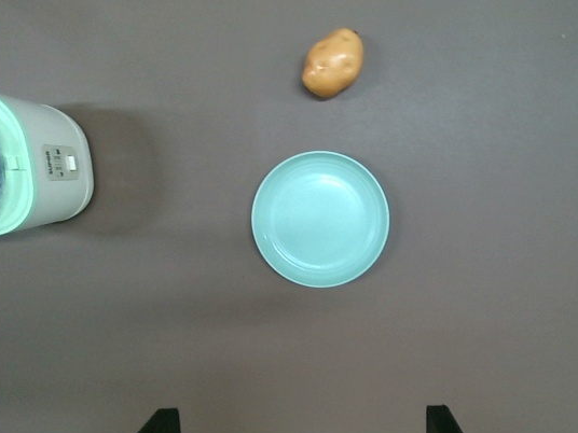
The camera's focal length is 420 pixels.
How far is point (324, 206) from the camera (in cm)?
60.6
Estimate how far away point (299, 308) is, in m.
0.651
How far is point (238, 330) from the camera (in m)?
0.658
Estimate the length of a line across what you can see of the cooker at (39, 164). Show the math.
Actual span ≈ 15.0 cm
Edge pixels: (39, 105), (39, 225)
Span in the image = 225 - 105 = 120 px
